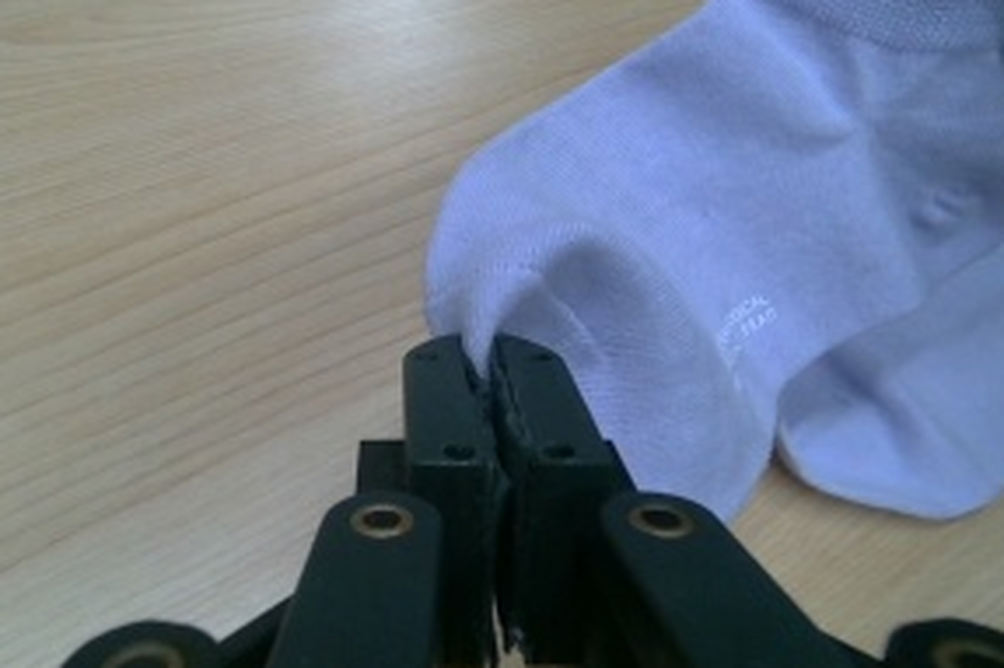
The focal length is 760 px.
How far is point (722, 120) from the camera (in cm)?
14.8
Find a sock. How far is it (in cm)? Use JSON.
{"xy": [729, 208], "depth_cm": 14.8}
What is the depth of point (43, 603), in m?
0.166
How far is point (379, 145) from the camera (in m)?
0.248
